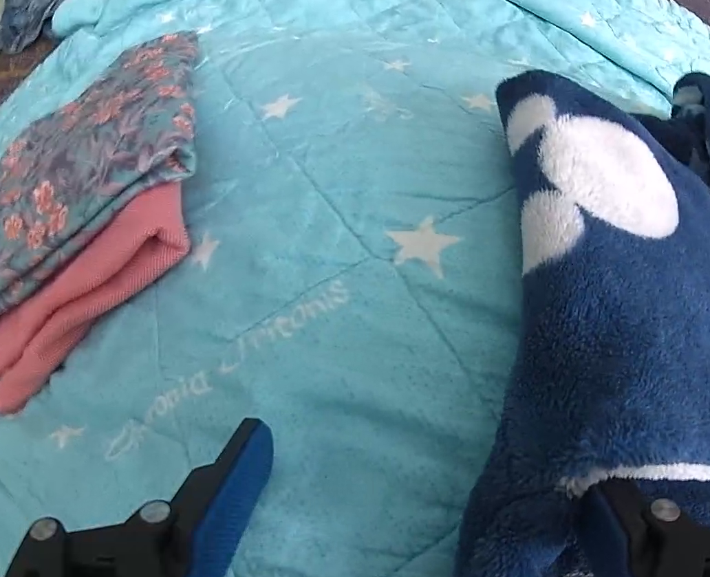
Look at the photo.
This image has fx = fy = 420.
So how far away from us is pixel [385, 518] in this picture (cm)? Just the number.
9.6

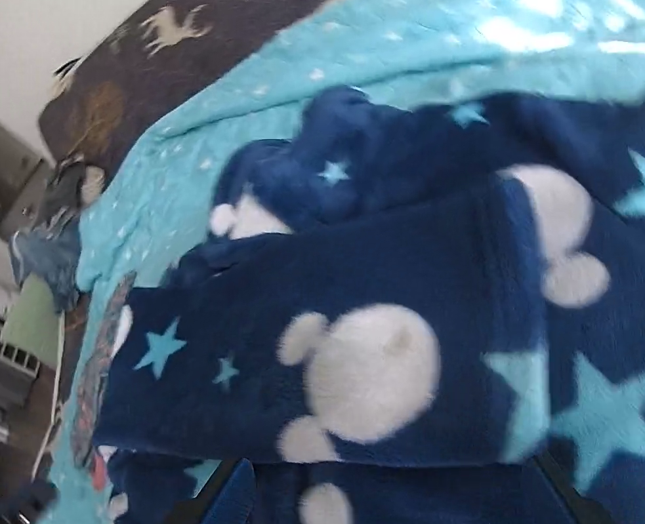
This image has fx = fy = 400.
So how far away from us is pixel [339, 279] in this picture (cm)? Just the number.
18.3

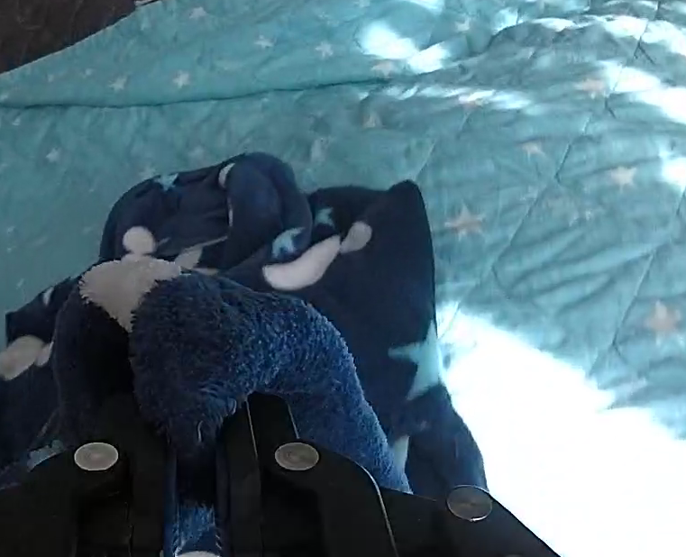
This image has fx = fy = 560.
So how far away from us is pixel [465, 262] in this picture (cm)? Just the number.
36.3

